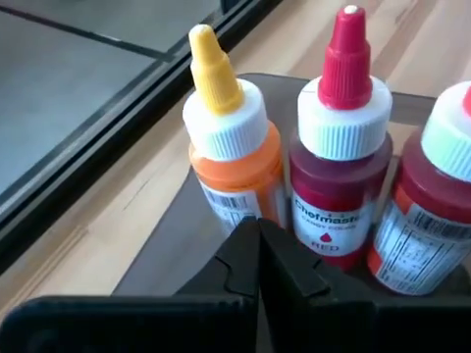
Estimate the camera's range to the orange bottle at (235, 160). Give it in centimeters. The orange bottle at (235, 160) sits about 10.7 cm away.
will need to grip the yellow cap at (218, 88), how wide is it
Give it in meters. Maybe 0.011 m.
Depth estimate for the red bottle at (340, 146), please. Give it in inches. It's 3.7 in away.
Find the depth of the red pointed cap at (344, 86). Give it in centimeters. Around 8.8 cm.
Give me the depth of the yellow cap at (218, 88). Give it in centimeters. The camera is 9.5 cm from the yellow cap at (218, 88).
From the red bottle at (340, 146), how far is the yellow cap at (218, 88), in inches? About 1.6 in apart.
